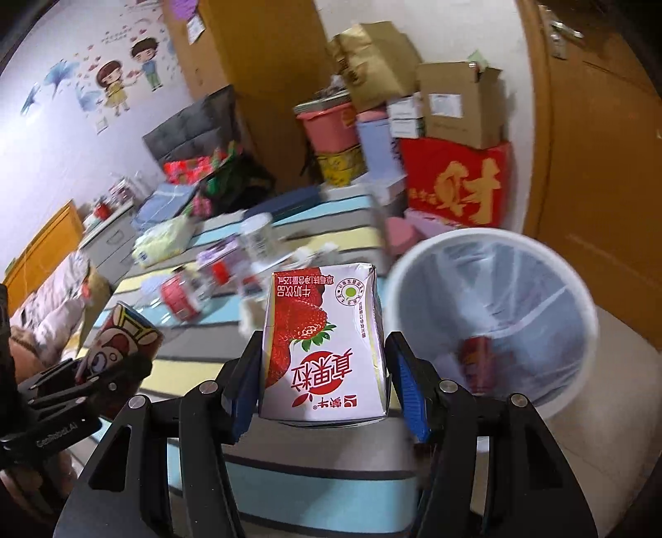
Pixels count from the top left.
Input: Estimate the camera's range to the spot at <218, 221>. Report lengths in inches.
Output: Around 19.8 inches
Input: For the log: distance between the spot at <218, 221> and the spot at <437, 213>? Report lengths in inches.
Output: Around 30.4 inches
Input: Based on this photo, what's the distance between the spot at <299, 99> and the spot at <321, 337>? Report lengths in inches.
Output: Around 46.3 inches
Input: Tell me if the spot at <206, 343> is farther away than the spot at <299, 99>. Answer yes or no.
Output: No
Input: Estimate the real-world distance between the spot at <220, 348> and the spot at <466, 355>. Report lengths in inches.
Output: Around 12.1 inches
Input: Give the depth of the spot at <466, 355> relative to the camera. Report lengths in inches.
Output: Around 11.4 inches
